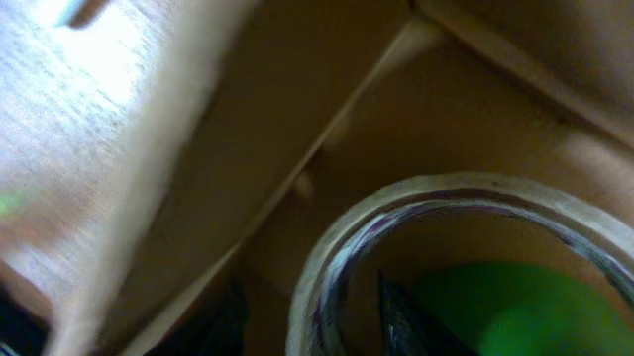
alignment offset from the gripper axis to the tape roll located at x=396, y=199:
3.2 cm right / 1.1 cm up
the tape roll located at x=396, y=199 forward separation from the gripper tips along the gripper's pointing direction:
3.9 cm
